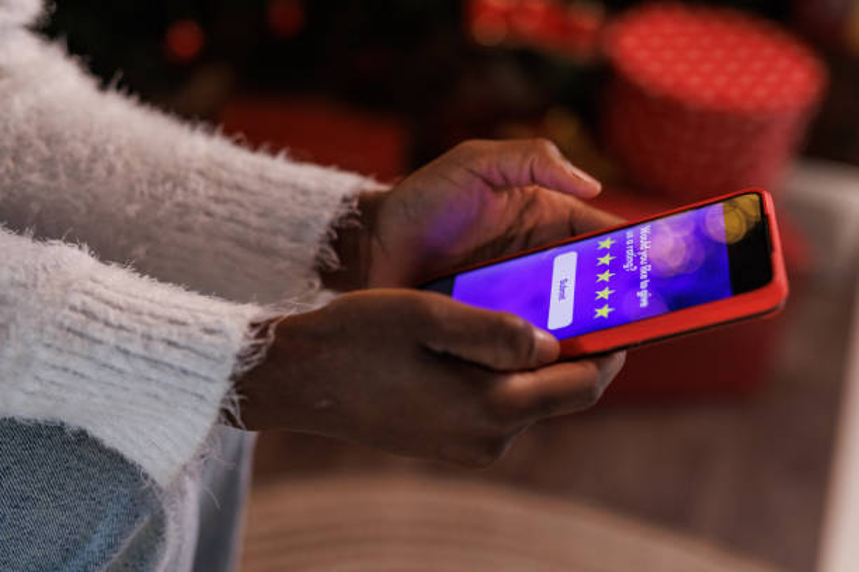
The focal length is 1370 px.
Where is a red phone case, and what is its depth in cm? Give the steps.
Position in the image: (691, 314)
Opposite edges: (455, 272), (783, 269)
Apparent size = sqrt((783 - 455)^2 + (272 - 269)^2) = 328 px
True size ≈ 12.1 cm
Distance from the camera = focal length * true size / apparent size = 1370 * 12.1 / 328 = 50.5 cm
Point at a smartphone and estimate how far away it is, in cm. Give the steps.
Position in the image: (639, 276)
Opposite edges: (423, 288), (779, 254)
Apparent size = sqrt((779 - 423)^2 + (288 - 254)^2) = 358 px
True size ≈ 14.0 cm
Distance from the camera = focal length * true size / apparent size = 1370 * 14.0 / 358 = 53.6 cm
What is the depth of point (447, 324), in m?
0.472
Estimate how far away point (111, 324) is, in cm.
48.6
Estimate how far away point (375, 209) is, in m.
0.596
